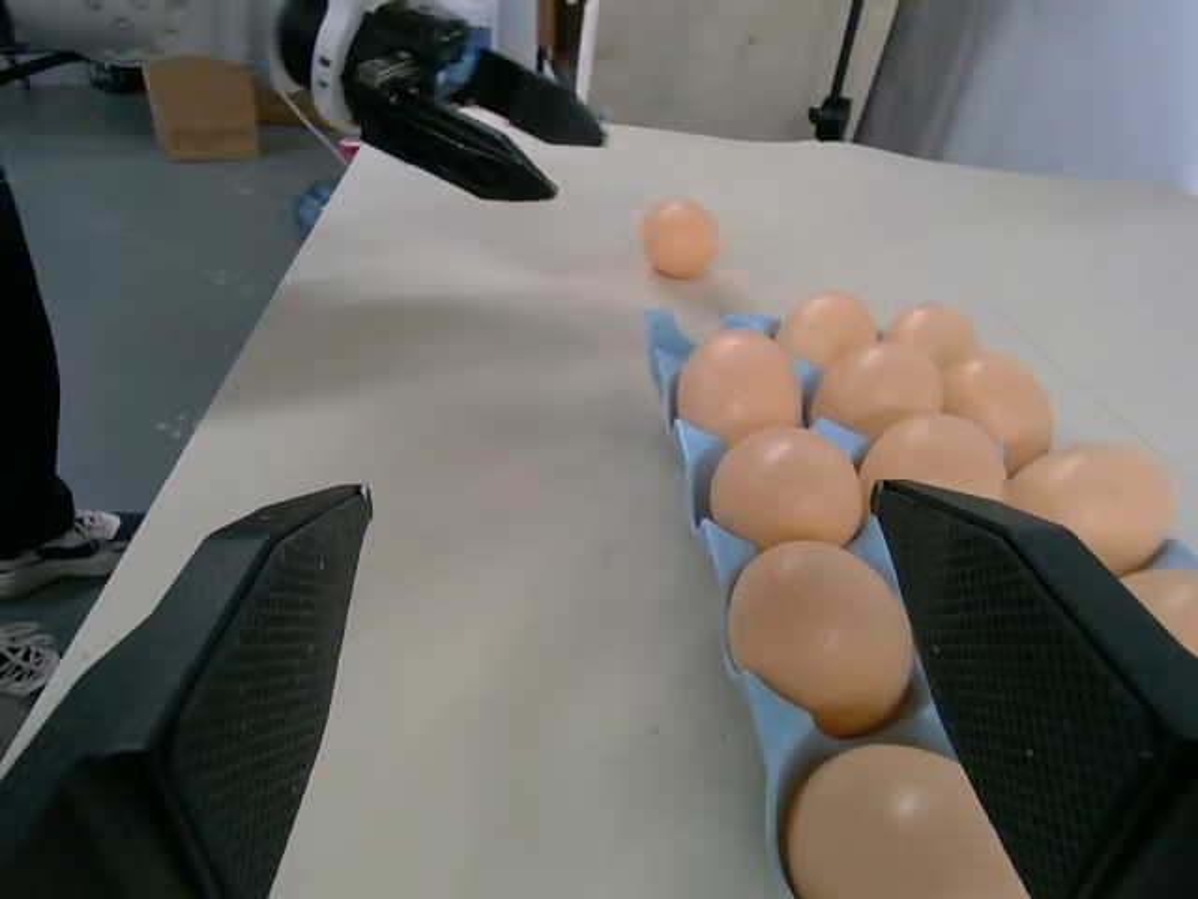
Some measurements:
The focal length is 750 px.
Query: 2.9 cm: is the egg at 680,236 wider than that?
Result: Yes
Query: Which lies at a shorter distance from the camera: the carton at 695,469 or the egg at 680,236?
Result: The carton
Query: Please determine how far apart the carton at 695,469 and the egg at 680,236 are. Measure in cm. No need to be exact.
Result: Around 21 cm
